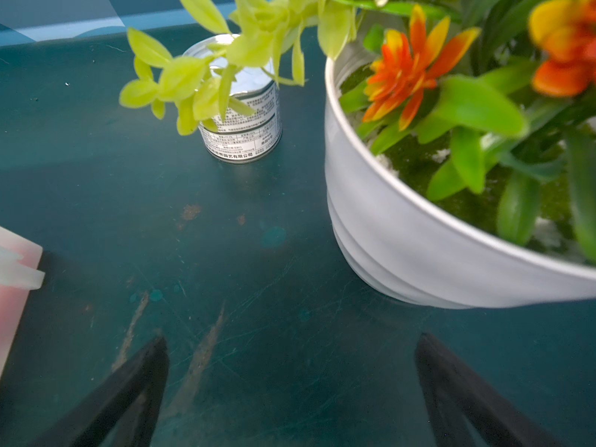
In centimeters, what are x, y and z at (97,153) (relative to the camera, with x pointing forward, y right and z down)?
(21.8, -18.6, -6.0)

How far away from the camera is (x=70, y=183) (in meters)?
0.203

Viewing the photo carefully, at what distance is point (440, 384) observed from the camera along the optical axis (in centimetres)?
8.7

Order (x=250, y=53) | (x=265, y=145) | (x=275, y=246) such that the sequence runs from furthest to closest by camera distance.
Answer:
1. (x=265, y=145)
2. (x=275, y=246)
3. (x=250, y=53)

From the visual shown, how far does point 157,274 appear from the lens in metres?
0.173

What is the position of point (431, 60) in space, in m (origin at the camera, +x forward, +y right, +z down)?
(0.069, 0.037, -0.043)

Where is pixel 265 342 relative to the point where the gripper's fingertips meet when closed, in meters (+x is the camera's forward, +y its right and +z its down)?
(0.061, -0.014, 0.023)

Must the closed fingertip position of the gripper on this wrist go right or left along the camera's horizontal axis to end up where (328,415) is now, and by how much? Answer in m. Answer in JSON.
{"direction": "right", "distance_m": 0.022}

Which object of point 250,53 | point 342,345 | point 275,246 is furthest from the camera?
point 275,246

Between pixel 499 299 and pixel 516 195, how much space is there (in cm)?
3.3

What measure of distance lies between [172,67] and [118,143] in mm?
199

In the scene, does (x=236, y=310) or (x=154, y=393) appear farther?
(x=236, y=310)

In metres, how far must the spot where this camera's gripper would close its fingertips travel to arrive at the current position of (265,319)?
0.069

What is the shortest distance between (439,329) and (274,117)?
183 millimetres

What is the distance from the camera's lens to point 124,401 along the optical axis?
0.074 metres

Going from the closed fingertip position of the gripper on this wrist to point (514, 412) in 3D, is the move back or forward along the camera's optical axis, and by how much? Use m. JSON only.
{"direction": "back", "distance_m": 0.031}

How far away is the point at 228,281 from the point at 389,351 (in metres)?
0.109

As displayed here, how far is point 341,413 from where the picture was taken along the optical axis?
14.5cm

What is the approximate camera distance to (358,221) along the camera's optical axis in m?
0.094

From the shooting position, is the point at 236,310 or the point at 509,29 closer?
the point at 509,29

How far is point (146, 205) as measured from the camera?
0.197 metres

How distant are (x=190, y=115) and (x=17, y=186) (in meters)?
0.227

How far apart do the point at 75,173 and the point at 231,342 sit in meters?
0.196

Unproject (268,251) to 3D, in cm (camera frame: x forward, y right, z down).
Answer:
(18.3, -2.2, 1.9)

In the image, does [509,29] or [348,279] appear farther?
[348,279]

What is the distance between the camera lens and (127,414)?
82 mm

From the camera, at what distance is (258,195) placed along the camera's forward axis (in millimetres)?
204
